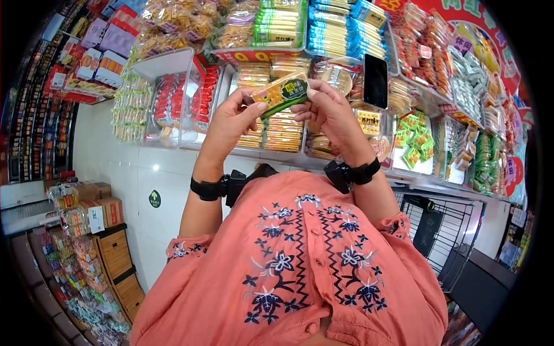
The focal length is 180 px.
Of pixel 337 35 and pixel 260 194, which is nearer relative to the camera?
pixel 260 194

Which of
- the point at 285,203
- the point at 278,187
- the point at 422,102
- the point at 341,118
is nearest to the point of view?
the point at 341,118

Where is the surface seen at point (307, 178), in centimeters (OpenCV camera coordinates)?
(8.0, 1.3, 35.1)

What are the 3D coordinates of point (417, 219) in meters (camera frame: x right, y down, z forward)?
(0.899, 0.286, 0.742)

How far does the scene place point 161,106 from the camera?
0.559 m

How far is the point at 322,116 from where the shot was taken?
31.8 centimetres

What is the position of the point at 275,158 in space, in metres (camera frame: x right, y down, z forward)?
(0.032, -0.047, 0.647)

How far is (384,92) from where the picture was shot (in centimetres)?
35.2

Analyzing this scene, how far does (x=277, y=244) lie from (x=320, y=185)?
18.9 centimetres

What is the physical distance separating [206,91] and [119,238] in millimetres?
2047

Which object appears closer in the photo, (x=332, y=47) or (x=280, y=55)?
(x=332, y=47)

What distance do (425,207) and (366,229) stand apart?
2.853ft

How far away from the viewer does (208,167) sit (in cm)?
29.1

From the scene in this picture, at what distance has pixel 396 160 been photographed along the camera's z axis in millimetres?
512

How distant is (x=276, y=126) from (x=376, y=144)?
300mm

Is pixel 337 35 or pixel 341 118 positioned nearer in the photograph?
pixel 341 118

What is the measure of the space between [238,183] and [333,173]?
0.591 feet

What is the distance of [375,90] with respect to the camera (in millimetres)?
355

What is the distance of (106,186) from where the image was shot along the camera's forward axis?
155.4 centimetres

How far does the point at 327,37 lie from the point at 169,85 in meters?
0.566

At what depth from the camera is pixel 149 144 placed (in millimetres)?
592

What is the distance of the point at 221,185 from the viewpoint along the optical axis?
1.059 feet

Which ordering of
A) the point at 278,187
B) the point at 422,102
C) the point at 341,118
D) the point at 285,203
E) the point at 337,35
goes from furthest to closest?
the point at 422,102
the point at 337,35
the point at 278,187
the point at 285,203
the point at 341,118
